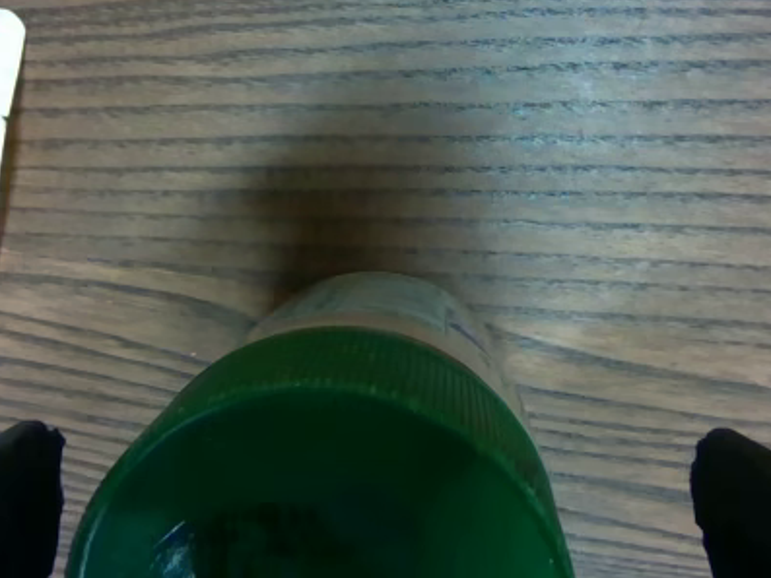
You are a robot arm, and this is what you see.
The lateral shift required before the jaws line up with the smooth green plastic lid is 7 millimetres left.
